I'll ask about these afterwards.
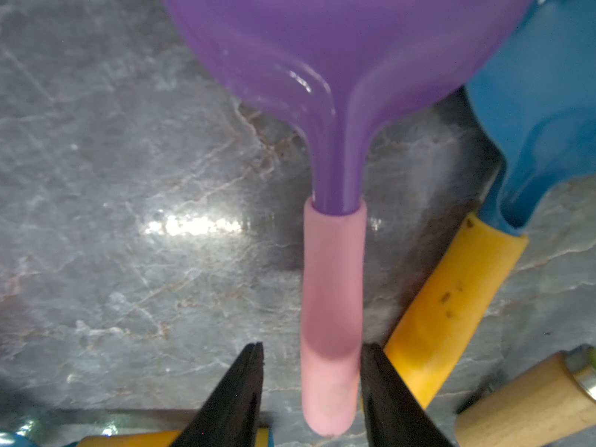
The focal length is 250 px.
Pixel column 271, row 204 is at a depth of 8.6 centimeters.
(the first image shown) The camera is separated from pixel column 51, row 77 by 6.8 centimeters.
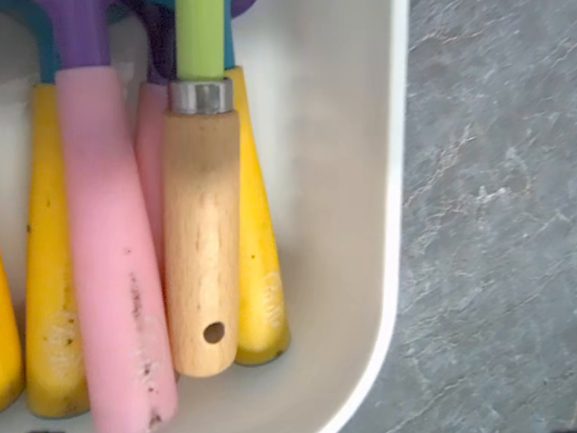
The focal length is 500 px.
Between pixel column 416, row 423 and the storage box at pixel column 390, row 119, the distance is 18.0 centimeters.
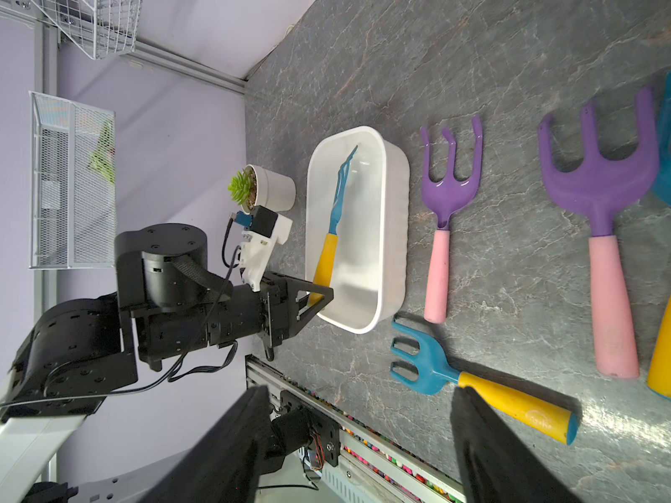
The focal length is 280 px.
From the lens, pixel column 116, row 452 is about 65.4 centimeters away.
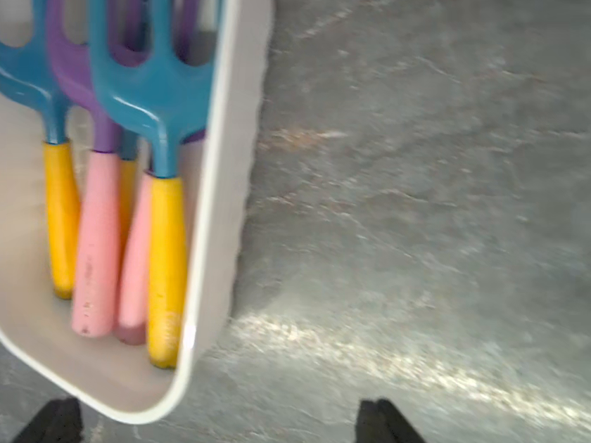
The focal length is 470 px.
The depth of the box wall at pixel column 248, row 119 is 22.4 centimeters.
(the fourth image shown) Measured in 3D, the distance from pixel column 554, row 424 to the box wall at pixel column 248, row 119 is 18.2 centimeters.
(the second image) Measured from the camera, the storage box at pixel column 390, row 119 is 15.2 centimeters away.
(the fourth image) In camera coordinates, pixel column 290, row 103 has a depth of 24.4 centimeters.
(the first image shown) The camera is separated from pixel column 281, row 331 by 11.6 centimeters.
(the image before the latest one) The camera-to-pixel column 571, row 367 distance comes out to 24.0 centimeters.
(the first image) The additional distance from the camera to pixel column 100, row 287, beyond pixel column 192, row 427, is 4.3 centimeters.
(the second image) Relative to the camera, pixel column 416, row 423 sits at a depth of 27.3 centimeters.
